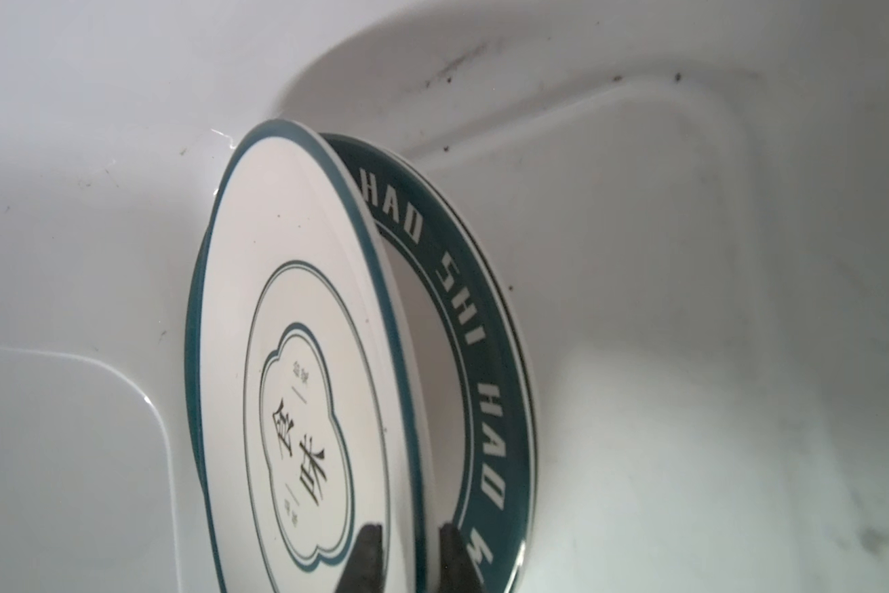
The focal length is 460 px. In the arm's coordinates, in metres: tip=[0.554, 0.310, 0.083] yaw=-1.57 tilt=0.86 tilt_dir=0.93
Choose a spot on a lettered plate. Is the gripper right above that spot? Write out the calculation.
Lettered plate: pixel (491, 391)
Where the gripper would land: (487, 493)
Gap right in the picture ≈ 0.002 m
Gap up in the picture ≈ 0.025 m
Picture right, in the arm's axes = (cos(yaw), sin(yaw)) = (cos(-1.57), sin(-1.57)) = (0.001, -1.000)
Picture up, in the arm's axes = (-sin(yaw), cos(yaw)) = (1.000, 0.001)
Move = gap right × picture right + gap up × picture up = 0.002 × (0.001, -1.000) + 0.025 × (1.000, 0.001) = (0.025, -0.002) m
Target = tip + move = (0.554, 0.310) + (0.025, -0.002) = (0.579, 0.308) m
Distance to move = √(0.025² + (-0.002)²) = 0.025 m
Lined up (within 0.02 m)? 0.025 ≥ 0.02, so no
